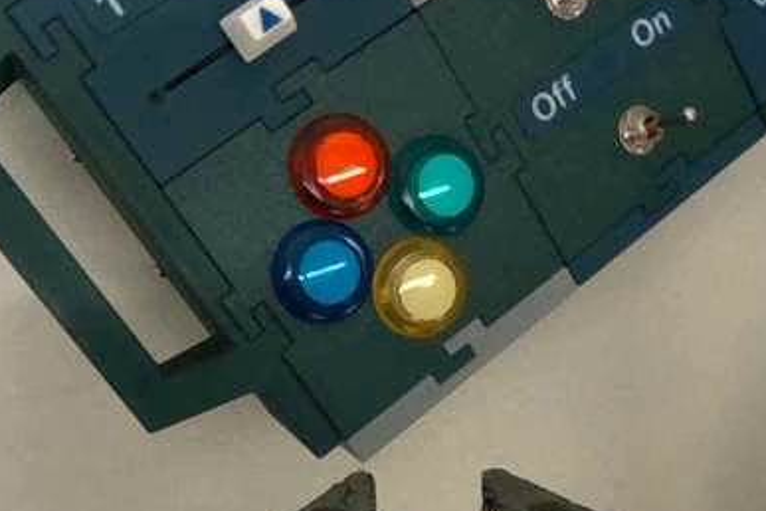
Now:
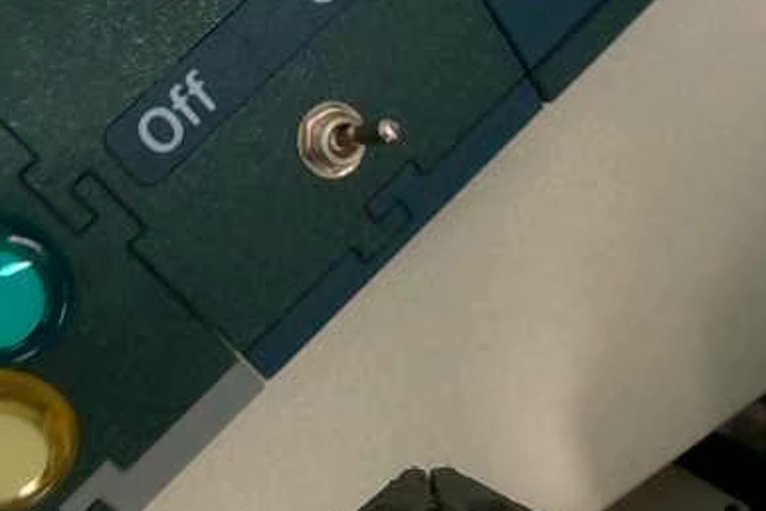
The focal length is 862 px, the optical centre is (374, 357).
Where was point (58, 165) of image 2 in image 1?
[486, 117]
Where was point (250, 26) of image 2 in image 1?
[601, 54]
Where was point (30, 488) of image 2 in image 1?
[438, 317]
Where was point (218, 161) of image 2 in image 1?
[572, 131]
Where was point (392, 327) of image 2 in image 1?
[609, 326]
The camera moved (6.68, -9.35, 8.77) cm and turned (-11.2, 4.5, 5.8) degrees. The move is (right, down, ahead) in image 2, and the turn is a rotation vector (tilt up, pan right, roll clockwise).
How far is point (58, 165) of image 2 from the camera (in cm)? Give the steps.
Same point in image 1: (486, 117)
Lens distortion: small
With the camera's turn undone = (486, 117) rotated by (11.2, -4.5, -5.8) degrees = (388, -83)
Shift in x = 388 - 58 = 330 px
Pixels from centre = 388 - 374 = 14 px
Depth = (focal length * move right - pixels from centre * move ahead) / shift = (862 * 6.68 - 14 * 8.77) / 330 = (5758.16 - 122.78) / 330 = 5635.38 / 330 = 17.1 cm
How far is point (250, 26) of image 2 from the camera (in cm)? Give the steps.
Same point in image 1: (601, 54)
Lens distortion: small
With the camera's turn undone = (601, 54) rotated by (11.2, -4.5, -5.8) degrees = (505, -165)
Shift in x = 505 - 250 = 255 px
Pixels from centre = 505 - 374 = 131 px
Depth = (focal length * move right - pixels from centre * move ahead) / shift = (862 * 6.68 - 131 * 8.77) / 255 = (5758.16 - 1148.87) / 255 = 4609.29 / 255 = 18.1 cm
